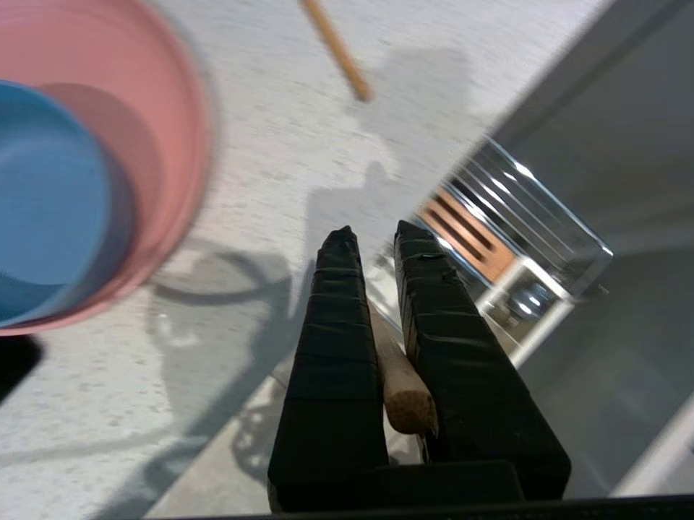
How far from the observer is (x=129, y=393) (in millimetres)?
265

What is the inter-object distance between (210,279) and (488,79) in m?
0.199

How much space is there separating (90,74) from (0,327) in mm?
163

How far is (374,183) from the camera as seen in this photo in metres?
0.276

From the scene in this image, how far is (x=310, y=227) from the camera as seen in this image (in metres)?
0.273

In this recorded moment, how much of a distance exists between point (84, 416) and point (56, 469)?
0.107 feet

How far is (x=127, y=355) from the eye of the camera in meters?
0.268

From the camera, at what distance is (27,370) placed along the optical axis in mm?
262

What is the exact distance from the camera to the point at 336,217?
0.900 ft

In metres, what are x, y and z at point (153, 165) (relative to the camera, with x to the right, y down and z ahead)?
(-0.115, -0.057, 0.278)

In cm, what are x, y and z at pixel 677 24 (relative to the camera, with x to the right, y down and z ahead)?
(29.5, -21.0, 42.1)

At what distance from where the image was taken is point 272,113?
278 mm

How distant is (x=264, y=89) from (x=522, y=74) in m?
0.150

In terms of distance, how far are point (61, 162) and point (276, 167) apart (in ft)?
0.389

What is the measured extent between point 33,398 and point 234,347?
0.117 meters

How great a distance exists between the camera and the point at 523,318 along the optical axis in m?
0.532

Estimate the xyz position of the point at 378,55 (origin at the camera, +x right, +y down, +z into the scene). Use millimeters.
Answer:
(18, -121, 280)

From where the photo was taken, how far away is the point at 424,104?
277 mm
